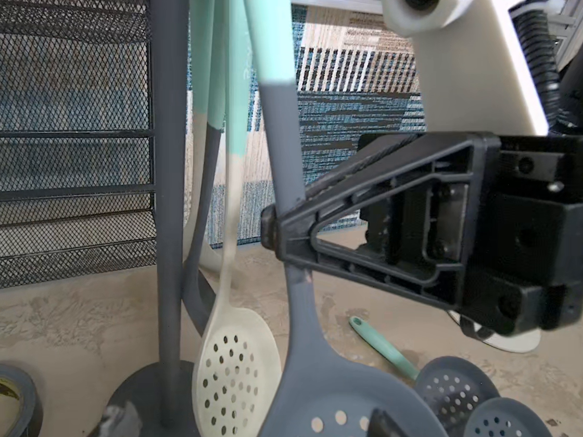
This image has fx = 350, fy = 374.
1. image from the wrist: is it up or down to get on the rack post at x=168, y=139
Up.
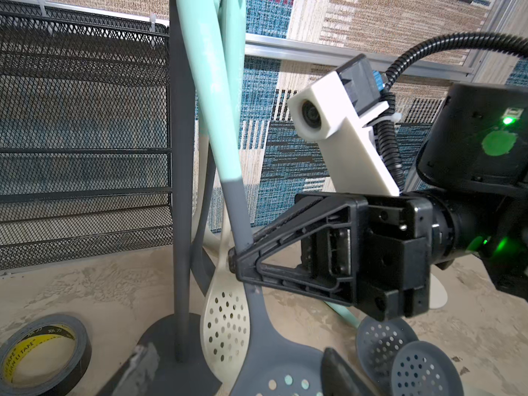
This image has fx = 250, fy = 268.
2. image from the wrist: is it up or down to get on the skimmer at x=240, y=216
Up.
